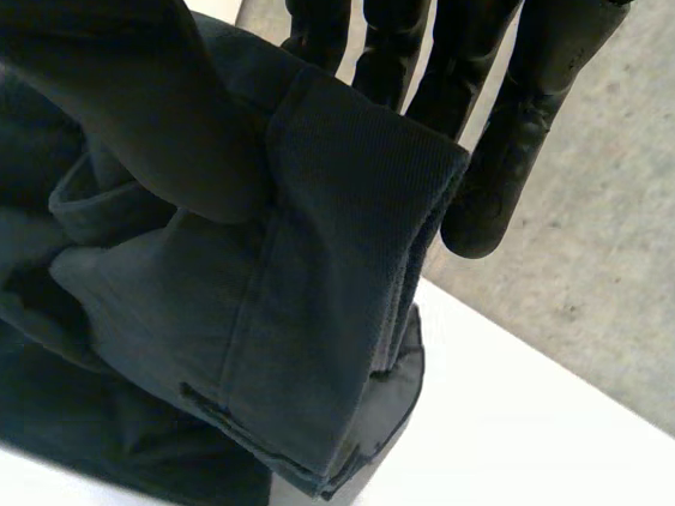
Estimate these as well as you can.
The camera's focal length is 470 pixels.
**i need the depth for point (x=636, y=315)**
Maybe 61.7 cm.

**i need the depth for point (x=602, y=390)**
Maybe 64.2 cm.

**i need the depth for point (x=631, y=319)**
Maybe 62.1 cm.

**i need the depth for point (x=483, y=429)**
Maybe 45.0 cm.

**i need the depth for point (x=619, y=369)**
Maybe 63.2 cm.

